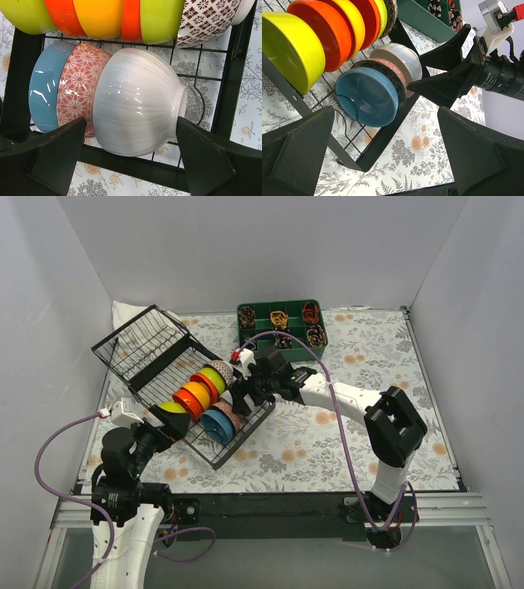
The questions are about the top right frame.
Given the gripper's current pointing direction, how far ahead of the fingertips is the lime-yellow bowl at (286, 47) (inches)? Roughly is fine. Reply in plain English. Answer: Approx. 4 inches.
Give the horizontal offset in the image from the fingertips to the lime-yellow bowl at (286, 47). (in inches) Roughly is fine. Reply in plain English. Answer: From here, 5 inches left.
